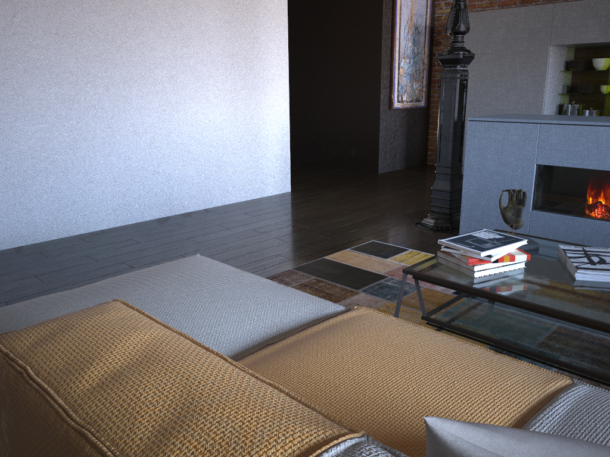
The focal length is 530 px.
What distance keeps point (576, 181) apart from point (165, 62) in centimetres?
312

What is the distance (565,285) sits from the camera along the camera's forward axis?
1.76 meters

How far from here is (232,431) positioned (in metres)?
0.66

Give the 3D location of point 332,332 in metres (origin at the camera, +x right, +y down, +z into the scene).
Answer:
(0.08, 0.28, 1.46)

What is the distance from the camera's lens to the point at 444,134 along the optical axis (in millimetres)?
3897

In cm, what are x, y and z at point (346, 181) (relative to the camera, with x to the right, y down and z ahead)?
(48, -57, 600)

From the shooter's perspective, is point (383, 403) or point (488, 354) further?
point (488, 354)

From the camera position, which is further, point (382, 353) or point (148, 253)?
point (148, 253)

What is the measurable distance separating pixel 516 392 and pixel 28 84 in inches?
140

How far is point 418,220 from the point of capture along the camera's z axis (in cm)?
422

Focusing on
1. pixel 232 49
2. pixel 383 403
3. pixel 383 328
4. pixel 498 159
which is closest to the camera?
pixel 383 403

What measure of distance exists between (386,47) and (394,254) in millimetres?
3662

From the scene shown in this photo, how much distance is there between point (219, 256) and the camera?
11.2 feet

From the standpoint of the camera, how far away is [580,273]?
1.81 metres

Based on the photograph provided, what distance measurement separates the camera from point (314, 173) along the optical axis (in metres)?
6.59

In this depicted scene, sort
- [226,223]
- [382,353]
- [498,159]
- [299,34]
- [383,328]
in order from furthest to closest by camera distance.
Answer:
[299,34] → [226,223] → [498,159] → [383,328] → [382,353]

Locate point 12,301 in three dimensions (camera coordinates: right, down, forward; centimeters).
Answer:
(-151, 36, 272)

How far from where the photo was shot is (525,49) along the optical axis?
5.41 meters

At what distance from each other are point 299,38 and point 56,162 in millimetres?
4190

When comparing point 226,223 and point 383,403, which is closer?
point 383,403

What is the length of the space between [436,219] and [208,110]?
2.15 m

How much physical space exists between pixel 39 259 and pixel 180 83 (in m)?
1.83

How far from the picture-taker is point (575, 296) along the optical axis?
5.48 feet
